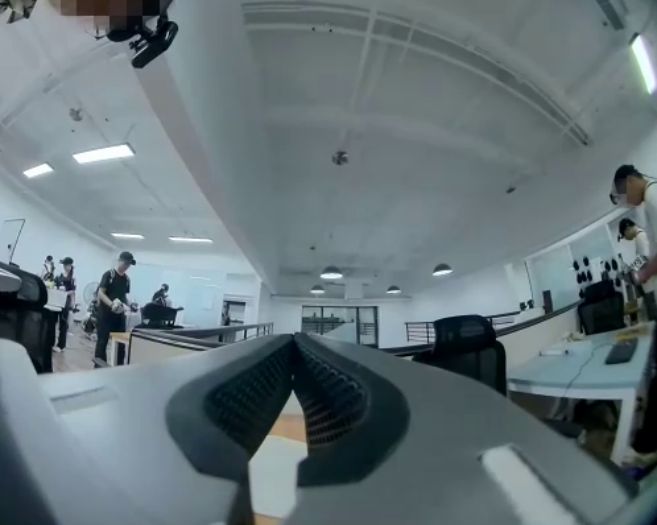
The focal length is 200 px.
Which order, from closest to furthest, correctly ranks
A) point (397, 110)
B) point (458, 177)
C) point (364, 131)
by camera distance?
point (397, 110) → point (364, 131) → point (458, 177)

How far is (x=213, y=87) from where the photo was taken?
93.7 centimetres

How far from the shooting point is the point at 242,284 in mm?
5546

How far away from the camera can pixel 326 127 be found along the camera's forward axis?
237.5cm

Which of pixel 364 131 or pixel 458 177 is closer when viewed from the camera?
pixel 364 131

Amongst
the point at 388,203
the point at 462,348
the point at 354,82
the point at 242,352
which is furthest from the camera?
the point at 388,203

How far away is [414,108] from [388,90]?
1.535 ft

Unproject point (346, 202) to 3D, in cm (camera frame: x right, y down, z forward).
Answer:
(38.7, -123.4, 403.5)

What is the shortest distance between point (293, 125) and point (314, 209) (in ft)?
6.591

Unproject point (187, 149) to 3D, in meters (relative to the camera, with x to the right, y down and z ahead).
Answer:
(-0.938, -0.756, 1.011)

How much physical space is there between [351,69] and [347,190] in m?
2.183

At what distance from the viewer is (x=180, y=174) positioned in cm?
301.0

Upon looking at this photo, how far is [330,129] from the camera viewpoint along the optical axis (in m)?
2.423

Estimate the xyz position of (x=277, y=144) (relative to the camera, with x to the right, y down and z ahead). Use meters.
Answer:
(-0.718, -1.751, 2.579)

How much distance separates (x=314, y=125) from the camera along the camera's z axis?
2345 mm

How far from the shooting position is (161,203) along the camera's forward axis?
12.088 ft

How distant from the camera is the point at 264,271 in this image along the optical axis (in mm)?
4287

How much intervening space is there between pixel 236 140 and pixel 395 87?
1.958m

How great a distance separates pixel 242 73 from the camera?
1.303 metres

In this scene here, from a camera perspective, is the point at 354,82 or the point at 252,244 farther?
the point at 252,244

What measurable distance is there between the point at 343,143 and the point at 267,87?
4.355 feet

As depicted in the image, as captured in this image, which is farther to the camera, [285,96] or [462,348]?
[285,96]

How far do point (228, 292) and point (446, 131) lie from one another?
623.7cm
